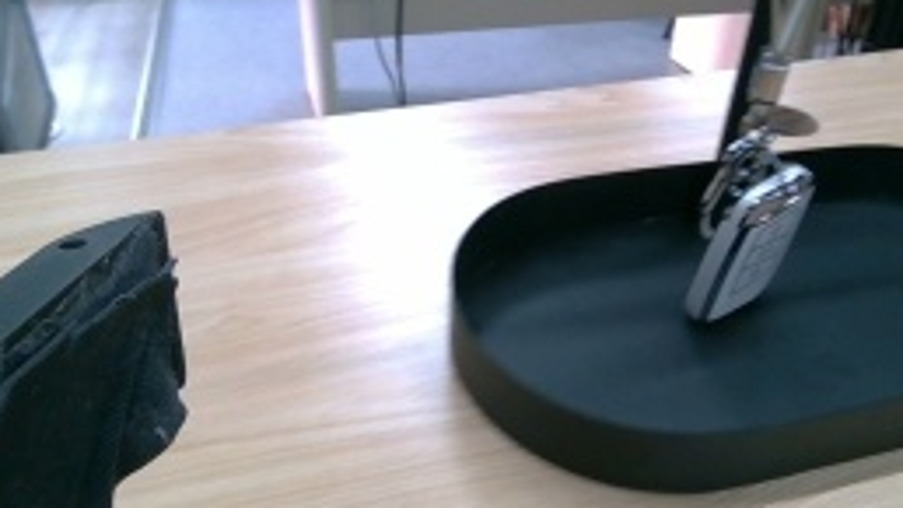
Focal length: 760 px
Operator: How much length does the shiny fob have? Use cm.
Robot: 7.1 centimetres
